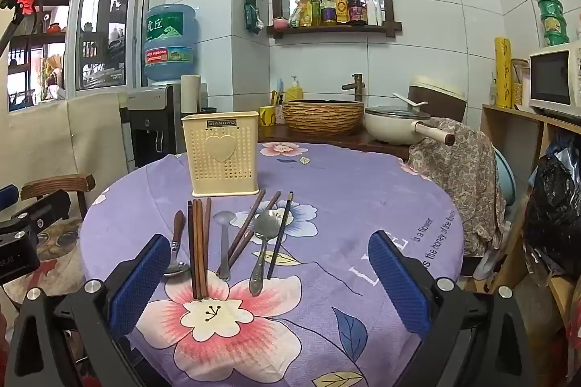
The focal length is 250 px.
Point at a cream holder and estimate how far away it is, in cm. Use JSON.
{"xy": [224, 154], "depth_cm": 44.9}
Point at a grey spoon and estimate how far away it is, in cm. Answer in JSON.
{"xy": [224, 243], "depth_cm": 32.2}
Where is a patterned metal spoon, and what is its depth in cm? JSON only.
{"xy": [263, 247], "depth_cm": 31.2}
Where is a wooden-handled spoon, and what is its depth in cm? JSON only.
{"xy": [176, 250], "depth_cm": 29.7}
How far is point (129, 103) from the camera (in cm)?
106.8
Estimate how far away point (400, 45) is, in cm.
108.8
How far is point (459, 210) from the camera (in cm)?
73.6
